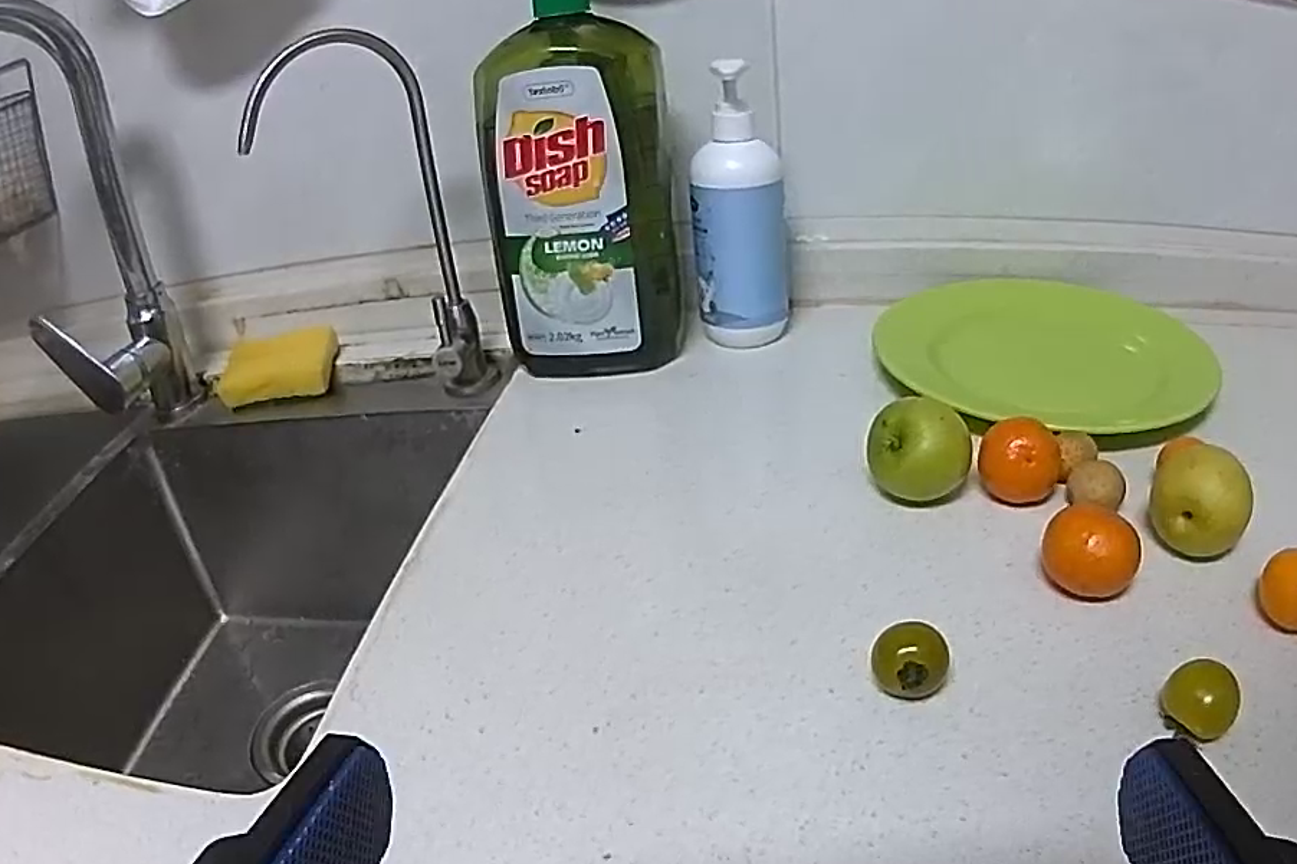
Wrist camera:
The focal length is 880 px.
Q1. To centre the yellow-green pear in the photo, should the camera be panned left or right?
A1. right

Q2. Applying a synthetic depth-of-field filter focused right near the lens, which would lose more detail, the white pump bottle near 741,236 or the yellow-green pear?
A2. the white pump bottle

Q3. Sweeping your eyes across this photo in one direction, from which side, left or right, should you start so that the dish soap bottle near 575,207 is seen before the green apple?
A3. left

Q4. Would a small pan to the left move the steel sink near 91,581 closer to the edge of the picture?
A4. no

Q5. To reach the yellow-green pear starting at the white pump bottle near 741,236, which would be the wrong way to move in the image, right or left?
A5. left

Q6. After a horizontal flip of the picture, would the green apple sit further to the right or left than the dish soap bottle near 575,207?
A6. left

